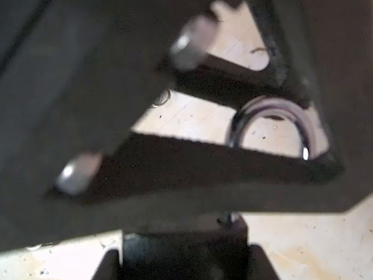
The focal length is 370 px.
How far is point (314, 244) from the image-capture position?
0.866 feet

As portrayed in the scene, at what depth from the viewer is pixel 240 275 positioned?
9.3 centimetres

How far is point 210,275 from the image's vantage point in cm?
9.1

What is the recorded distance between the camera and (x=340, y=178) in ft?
0.24

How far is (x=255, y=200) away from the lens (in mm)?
71

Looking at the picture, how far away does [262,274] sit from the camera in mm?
88

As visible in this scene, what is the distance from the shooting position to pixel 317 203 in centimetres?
7.7

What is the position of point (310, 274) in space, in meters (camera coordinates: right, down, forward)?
(0.082, 0.080, 0.266)

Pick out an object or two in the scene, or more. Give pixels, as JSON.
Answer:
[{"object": "silver shackle", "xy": [270, 120]}]

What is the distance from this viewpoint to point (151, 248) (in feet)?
0.29

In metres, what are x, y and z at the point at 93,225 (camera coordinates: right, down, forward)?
(-0.013, 0.011, 0.055)
